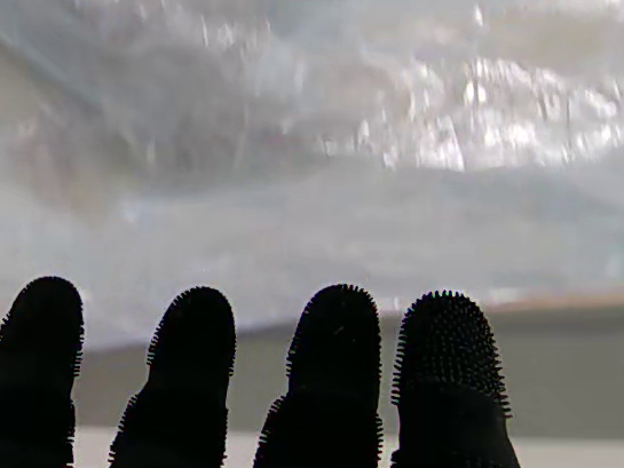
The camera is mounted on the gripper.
what's the real distance the spot at (x=401, y=271) to the spot at (x=254, y=28)
Reply in plain English.
Straight-line distance, the spot at (x=401, y=271) to the spot at (x=254, y=28): 23.3 centimetres.
How much farther from the camera is the spot at (x=325, y=272) than the spot at (x=536, y=176)? Answer in a sentence.
The spot at (x=325, y=272) is more remote from the camera than the spot at (x=536, y=176) by 10.6 centimetres.
Which is farther away in this picture, the spot at (x=254, y=28) or the spot at (x=22, y=124)? Answer in a sentence.
Between the spot at (x=254, y=28) and the spot at (x=22, y=124), the greater distance from the camera belongs to the spot at (x=22, y=124).
So how far away from us is the spot at (x=162, y=161) in this picture? Tell me briefly.
The spot at (x=162, y=161) sits 22.1 centimetres from the camera.
How far into the scene is the spot at (x=102, y=295), counting from the camera? Answer in a sentence.
The distance between the lens and the spot at (x=102, y=295) is 39.4 centimetres.
Report the depth value at the spot at (x=401, y=271). Answer in a sentence.
From where the picture was taken, the spot at (x=401, y=271) is about 37.0 centimetres away.
